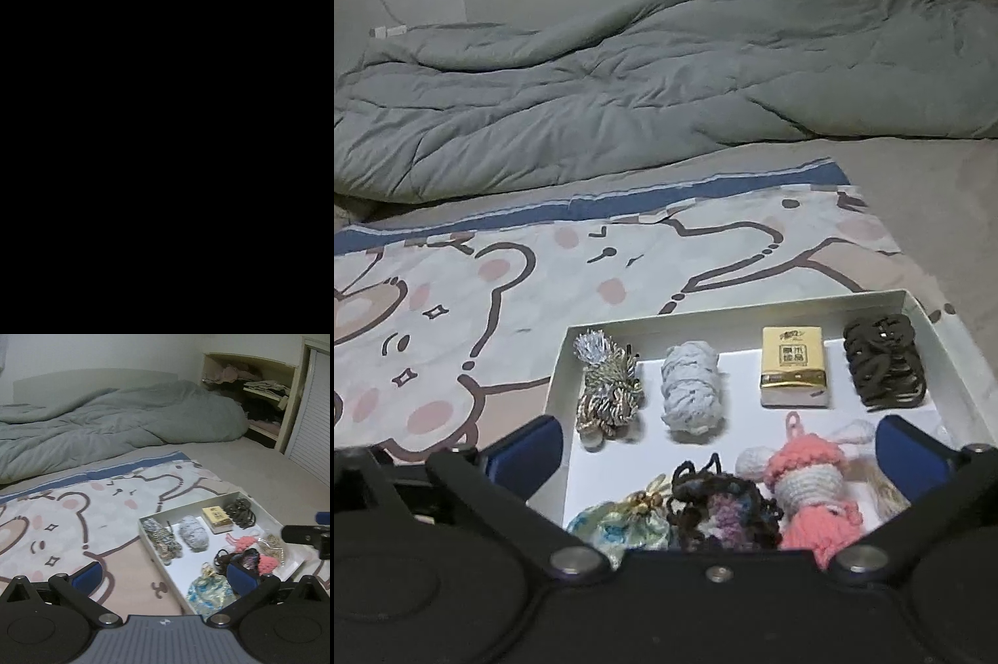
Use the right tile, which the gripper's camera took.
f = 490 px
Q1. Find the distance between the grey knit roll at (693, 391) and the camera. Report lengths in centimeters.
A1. 36.8cm

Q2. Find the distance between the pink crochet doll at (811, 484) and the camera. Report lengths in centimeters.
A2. 28.8cm

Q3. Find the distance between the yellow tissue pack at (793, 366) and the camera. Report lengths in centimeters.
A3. 39.7cm

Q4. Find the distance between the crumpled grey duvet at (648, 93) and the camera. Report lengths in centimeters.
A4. 80.5cm

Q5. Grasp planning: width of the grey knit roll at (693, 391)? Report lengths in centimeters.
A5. 4.9cm

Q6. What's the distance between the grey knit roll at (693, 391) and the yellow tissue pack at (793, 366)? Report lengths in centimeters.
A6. 8.6cm

